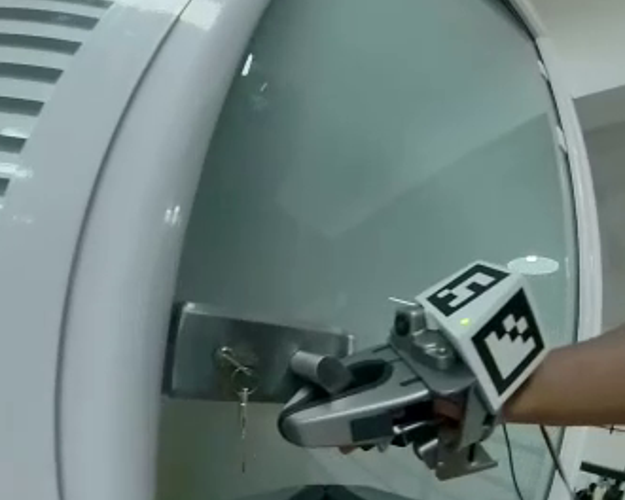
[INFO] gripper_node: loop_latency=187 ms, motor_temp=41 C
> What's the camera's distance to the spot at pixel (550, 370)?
17.2 centimeters
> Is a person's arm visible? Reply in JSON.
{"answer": true}
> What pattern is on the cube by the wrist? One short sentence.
It has black-and-white square marker patterns.
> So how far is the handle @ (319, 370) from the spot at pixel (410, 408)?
7.0 centimeters
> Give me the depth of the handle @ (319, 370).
19.0 centimeters
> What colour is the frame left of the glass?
White or pale grey
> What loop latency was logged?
187 ms
